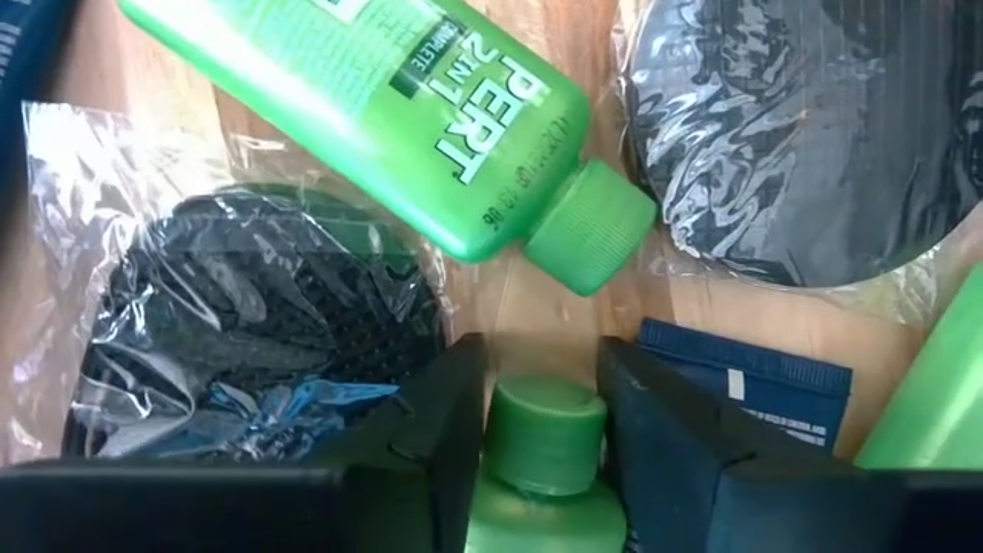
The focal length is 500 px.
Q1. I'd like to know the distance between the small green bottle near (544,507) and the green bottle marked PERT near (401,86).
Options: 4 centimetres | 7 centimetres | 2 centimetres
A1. 7 centimetres

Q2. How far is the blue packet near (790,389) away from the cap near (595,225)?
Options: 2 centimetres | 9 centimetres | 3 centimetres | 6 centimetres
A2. 6 centimetres

